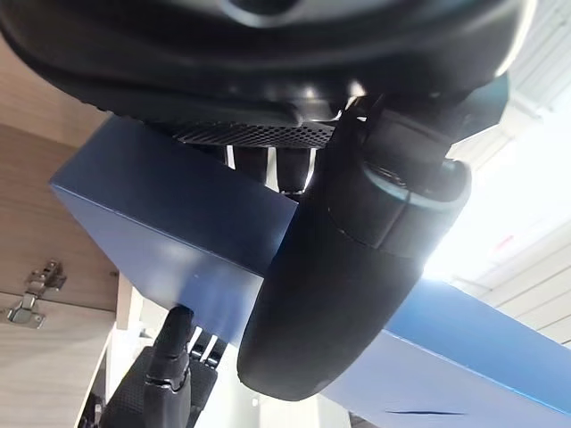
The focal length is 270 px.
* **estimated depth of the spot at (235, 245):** 8.9 centimeters
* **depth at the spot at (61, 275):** 42.4 centimeters
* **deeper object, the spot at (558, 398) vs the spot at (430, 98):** the spot at (558, 398)
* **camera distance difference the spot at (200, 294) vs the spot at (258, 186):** 3.2 centimeters
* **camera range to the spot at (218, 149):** 11.2 centimeters
